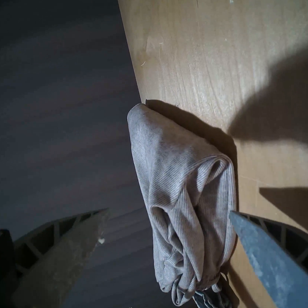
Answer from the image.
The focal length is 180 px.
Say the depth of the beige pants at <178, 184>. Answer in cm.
13.8 centimetres.

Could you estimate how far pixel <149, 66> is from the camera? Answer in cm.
26.7 centimetres.

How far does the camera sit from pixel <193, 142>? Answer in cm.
15.1 centimetres.

